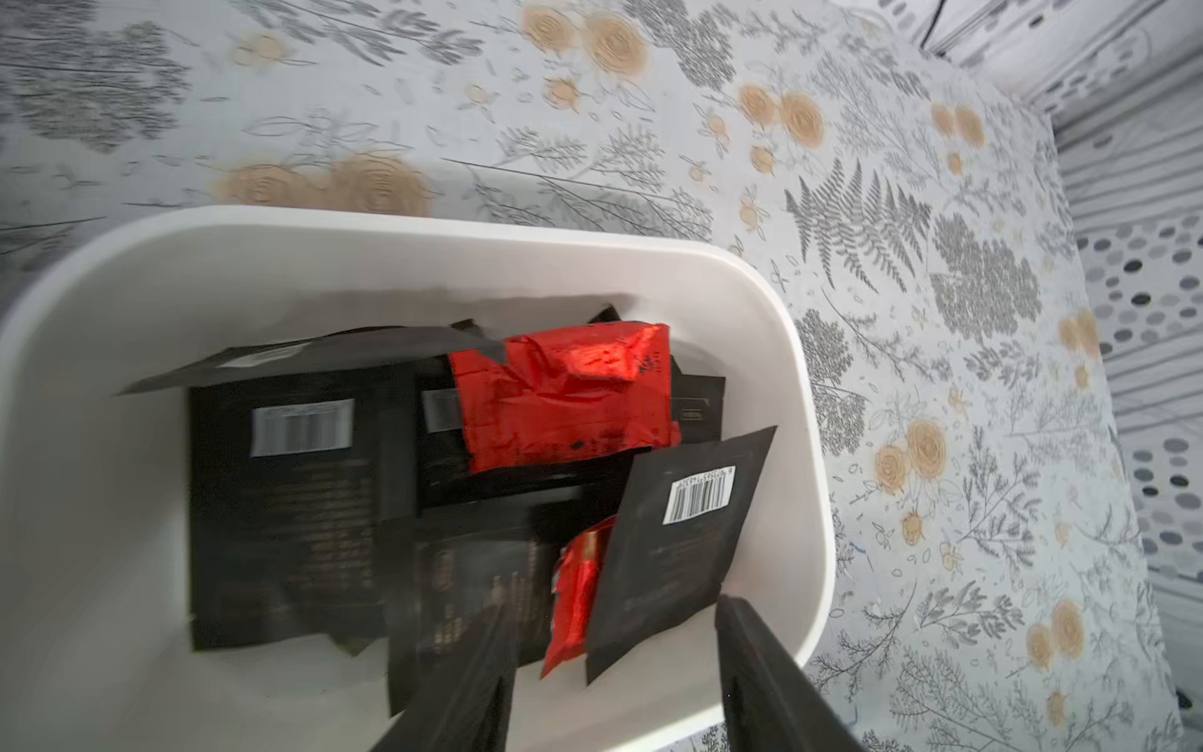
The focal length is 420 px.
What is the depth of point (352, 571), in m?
0.14
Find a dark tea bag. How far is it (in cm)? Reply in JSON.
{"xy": [691, 484], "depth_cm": 14.9}
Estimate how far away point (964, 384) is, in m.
0.32
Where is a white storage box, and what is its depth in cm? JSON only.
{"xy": [190, 283], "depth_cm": 12.2}
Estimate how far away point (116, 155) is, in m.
0.16
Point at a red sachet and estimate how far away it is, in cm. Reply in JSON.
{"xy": [578, 395], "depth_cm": 15.8}
